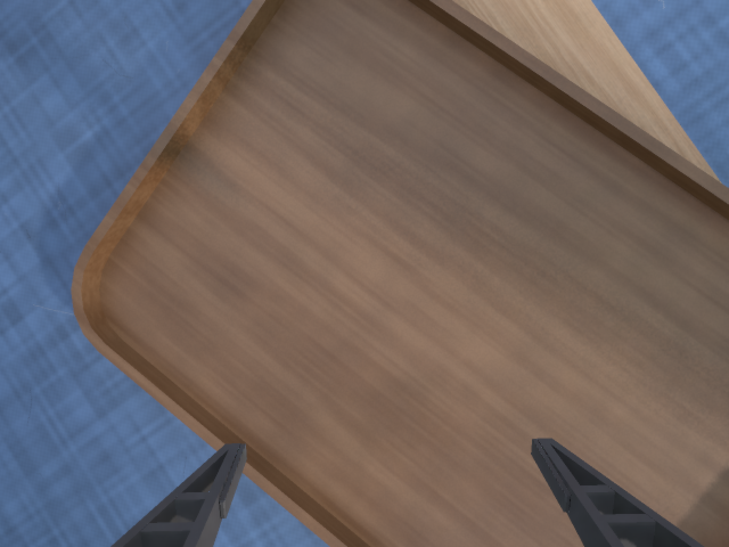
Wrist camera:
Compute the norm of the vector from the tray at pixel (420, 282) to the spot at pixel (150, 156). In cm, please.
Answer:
About 12.6 cm, straight-line.
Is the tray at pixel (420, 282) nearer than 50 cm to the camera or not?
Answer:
Yes.
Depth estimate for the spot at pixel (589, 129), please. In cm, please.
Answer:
Close to 20.8 cm.
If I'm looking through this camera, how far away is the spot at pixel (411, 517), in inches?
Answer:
8.6 in.
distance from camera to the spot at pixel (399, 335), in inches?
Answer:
8.6 in, roughly.
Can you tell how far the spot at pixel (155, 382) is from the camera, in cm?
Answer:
22.4 cm or so.
